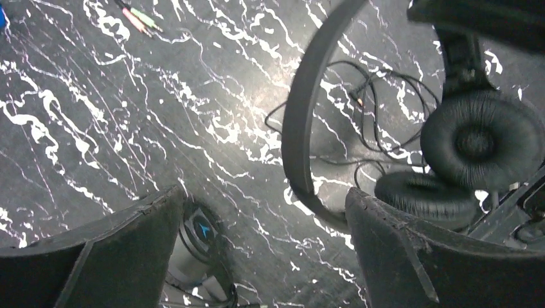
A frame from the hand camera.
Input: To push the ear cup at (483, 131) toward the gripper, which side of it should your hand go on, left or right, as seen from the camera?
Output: right
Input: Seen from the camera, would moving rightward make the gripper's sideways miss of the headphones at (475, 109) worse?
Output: no
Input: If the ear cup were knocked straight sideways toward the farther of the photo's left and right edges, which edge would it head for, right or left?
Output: left
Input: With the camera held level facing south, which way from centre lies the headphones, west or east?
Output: west
